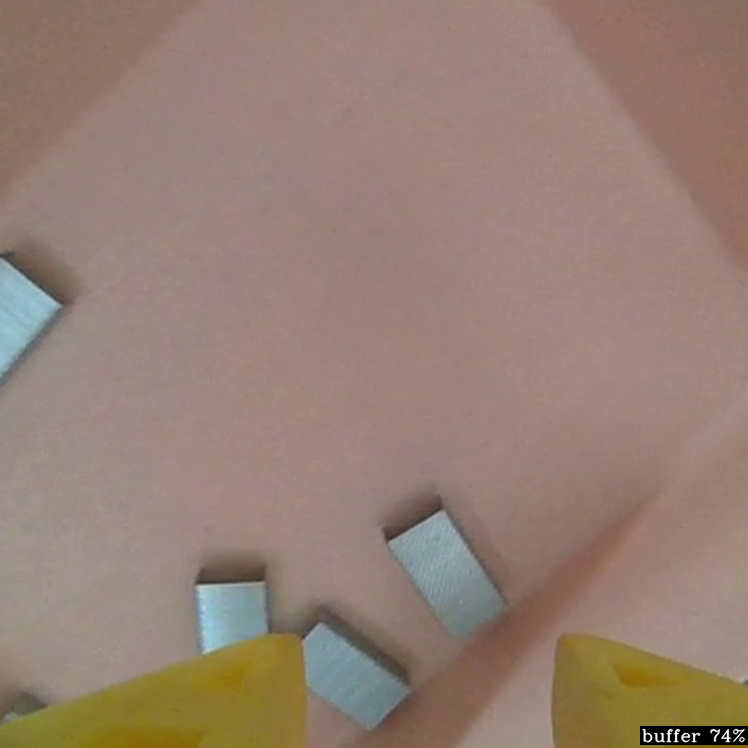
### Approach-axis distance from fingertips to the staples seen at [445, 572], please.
The staples seen at [445, 572] is 50 mm ahead.

